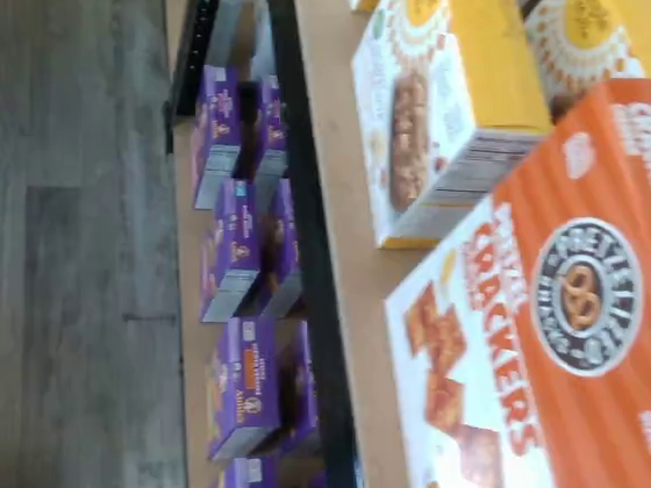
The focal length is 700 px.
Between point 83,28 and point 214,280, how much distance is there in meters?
0.66

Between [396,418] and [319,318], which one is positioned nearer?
[396,418]

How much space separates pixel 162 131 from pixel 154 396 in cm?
49.5

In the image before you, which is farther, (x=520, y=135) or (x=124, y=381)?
(x=124, y=381)

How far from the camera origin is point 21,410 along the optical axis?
1013 millimetres

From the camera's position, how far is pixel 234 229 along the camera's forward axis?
937 mm

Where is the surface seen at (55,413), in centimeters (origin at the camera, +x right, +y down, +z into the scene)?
(-39.0, 24.4, 102.6)

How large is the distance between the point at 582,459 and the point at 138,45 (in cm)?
129.5

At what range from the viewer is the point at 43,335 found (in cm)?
107.0

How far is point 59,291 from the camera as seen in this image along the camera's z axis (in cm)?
110.8

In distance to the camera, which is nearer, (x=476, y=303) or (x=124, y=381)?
(x=476, y=303)

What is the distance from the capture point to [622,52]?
0.41 meters

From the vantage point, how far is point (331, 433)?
1.397 ft

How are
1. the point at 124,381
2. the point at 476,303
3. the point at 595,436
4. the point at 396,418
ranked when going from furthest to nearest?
1. the point at 124,381
2. the point at 396,418
3. the point at 476,303
4. the point at 595,436

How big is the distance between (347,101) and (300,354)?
47.8 centimetres

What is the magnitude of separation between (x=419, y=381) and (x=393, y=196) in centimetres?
11.3

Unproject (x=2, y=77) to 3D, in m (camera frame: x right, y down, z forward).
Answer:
(-0.568, -0.294, 1.251)

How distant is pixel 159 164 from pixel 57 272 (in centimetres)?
26.8

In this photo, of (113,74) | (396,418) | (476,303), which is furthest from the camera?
(113,74)

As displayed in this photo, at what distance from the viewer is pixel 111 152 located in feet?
4.09

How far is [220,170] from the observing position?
3.459 ft

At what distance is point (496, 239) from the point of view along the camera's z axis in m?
0.31

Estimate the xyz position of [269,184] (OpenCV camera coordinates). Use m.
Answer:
(-0.087, -0.092, 1.075)
